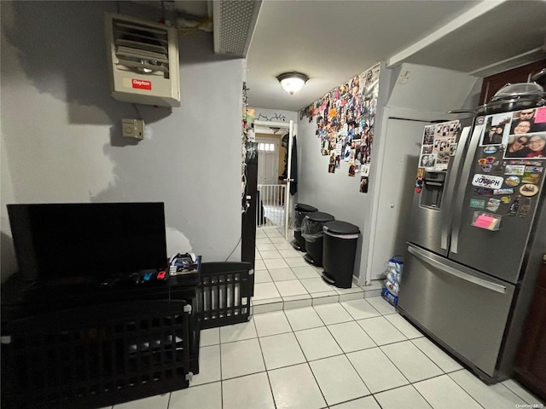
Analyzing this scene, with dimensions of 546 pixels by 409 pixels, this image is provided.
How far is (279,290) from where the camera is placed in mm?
2346

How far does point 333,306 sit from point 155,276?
173 cm

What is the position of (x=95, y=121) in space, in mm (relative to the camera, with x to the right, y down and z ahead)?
(-1204, -563, 1473)

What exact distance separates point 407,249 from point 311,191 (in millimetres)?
2012

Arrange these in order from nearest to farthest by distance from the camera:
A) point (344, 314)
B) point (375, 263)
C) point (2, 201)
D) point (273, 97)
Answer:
point (2, 201) < point (344, 314) < point (375, 263) < point (273, 97)

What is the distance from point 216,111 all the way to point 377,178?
5.60ft

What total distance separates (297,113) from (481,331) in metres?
4.08

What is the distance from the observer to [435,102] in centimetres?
232

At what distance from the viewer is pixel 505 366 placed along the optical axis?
1.44 m

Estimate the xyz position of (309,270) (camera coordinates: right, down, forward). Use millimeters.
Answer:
(475, 866, 2850)

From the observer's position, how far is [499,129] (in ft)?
4.51

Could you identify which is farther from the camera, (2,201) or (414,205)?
(414,205)

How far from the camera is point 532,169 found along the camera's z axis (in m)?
1.24

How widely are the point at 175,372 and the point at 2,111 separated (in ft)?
6.28

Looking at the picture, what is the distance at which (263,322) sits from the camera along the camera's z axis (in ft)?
6.50

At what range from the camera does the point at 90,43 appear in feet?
4.56

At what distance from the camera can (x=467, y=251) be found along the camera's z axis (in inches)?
60.8

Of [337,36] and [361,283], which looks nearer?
[337,36]

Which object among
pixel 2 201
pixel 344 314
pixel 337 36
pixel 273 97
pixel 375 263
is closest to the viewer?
pixel 2 201

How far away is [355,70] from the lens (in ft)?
7.71

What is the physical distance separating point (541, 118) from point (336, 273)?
1.91 metres

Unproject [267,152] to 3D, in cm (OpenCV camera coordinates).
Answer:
(-19, -177, 734)

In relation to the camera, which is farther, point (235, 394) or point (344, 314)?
point (344, 314)
